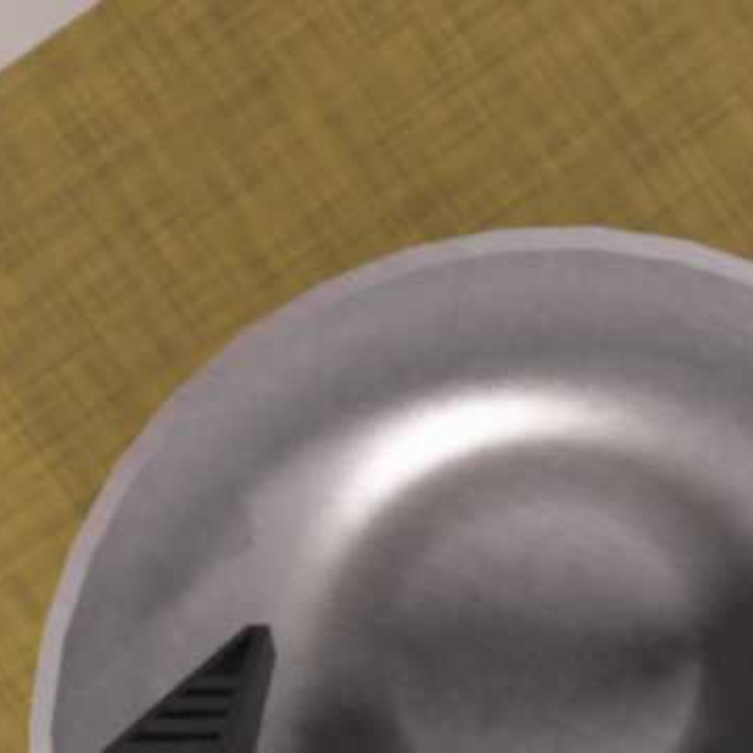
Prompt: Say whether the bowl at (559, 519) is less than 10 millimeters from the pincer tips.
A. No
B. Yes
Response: A

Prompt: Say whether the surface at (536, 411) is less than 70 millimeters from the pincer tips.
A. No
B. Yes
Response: B

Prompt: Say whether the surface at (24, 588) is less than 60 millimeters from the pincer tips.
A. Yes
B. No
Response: B

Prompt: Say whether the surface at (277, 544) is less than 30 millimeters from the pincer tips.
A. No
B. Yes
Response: A

